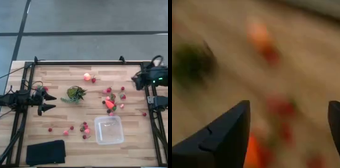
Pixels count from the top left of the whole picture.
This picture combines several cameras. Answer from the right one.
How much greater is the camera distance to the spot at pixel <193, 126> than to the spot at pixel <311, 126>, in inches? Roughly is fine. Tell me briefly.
Roughly 3 inches farther from the camera.
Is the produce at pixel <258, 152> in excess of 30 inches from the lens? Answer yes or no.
no
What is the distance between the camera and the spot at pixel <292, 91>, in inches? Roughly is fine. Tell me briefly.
16 inches, roughly.
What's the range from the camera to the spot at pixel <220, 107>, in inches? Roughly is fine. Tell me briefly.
Roughly 18 inches from the viewpoint.
